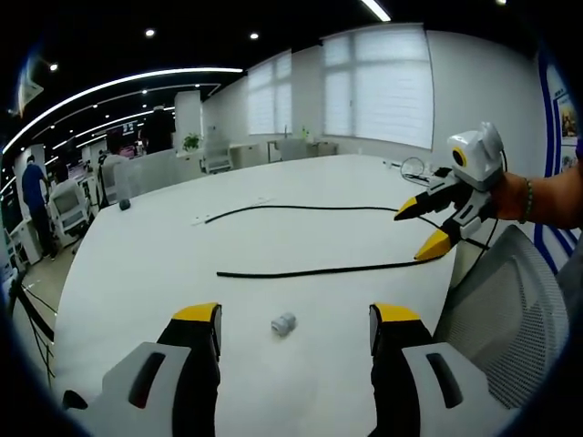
Does the camera see the point at [302, 324] from a shorter distance than the point at [236, 375]?
A. Yes
B. No

B

In this photo, does the point at [330, 150] lie less than 100 centimeters from the point the shot was taken from?
A. No
B. Yes

A

What depth would a depth sensor at the camera report for the point at [268, 98]?
A. 364.8 centimeters
B. 248.4 centimeters

A

What is the distance between the point at [236, 375] and the point at [286, 264], measured point to point?
A. 7.5 centimeters
B. 15.3 centimeters
C. 22.0 centimeters
D. 10.7 centimeters

C

How far off is the point at [194, 295] from whoever took this picture?
A. 7.7 centimeters
B. 26.9 centimeters
C. 14.4 centimeters

B

